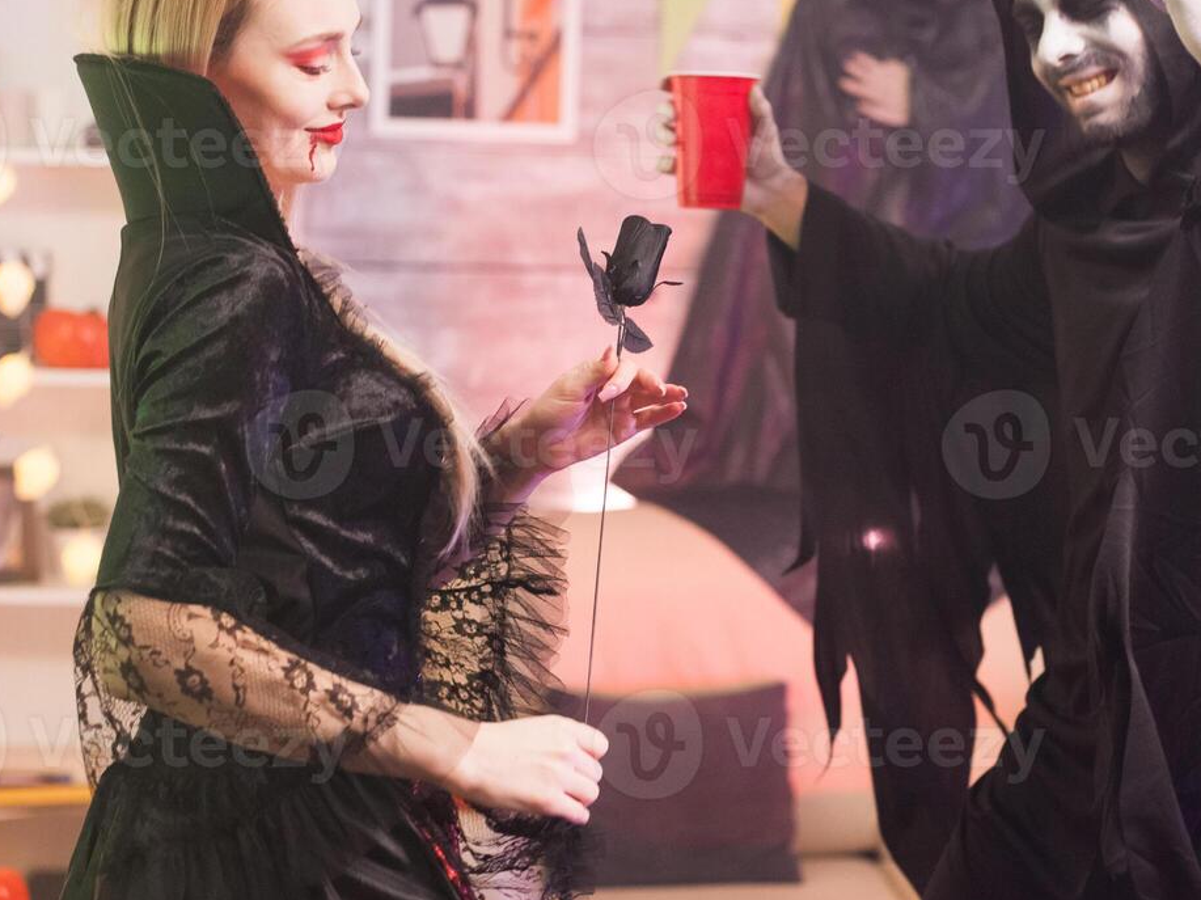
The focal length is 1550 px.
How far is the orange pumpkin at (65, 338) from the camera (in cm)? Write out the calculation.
Endpoints: (31, 338), (108, 338)
Actual size ≈ 14.3 cm
Apparent size = 108 - 31 = 77 px
Distance from the camera = focal length × actual size / apparent size = 1550 × 14.3 / 77 = 287.9 cm
